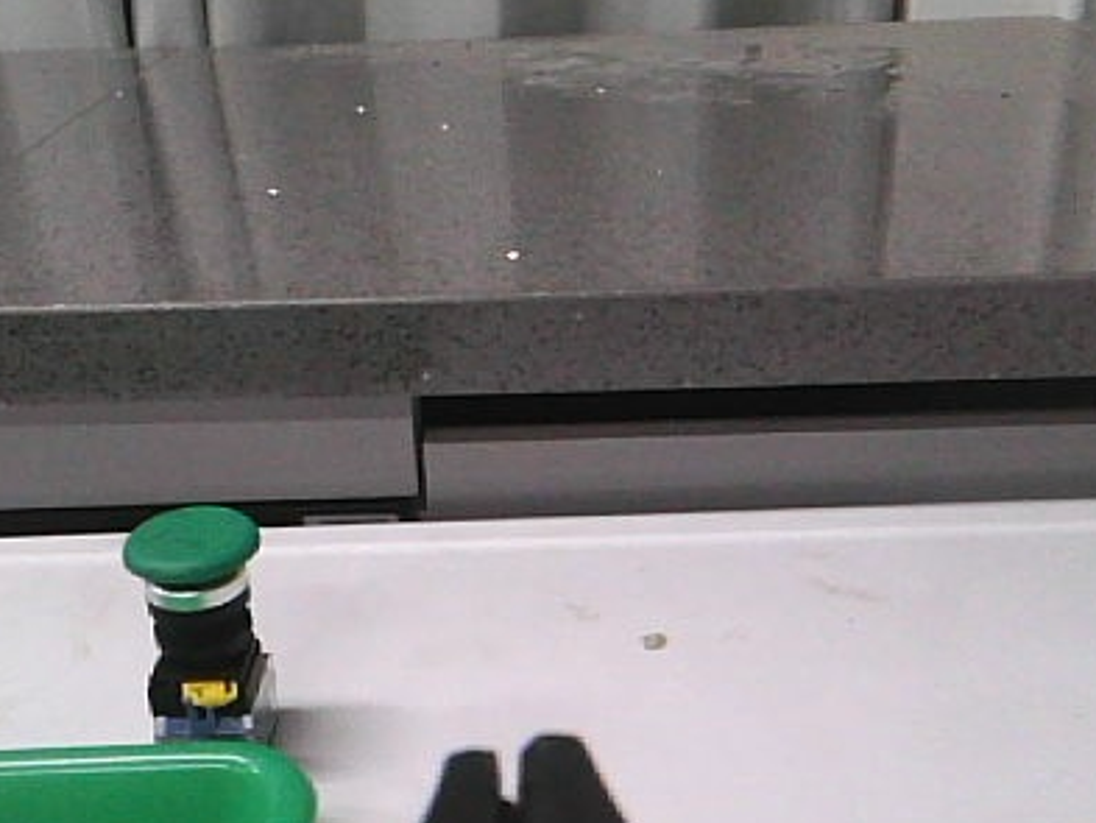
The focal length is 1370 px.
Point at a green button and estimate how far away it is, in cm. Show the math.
Location: (185, 548)
Endpoints: (126, 546), (257, 546)
Size in the image = 257 - 126 = 131 px
True size ~ 3.7 cm
Depth = focal length * true size / size in the image = 1370 * 3.7 / 131 = 38.7 cm
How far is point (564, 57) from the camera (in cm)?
98.0
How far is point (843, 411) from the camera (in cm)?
55.4
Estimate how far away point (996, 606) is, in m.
0.493
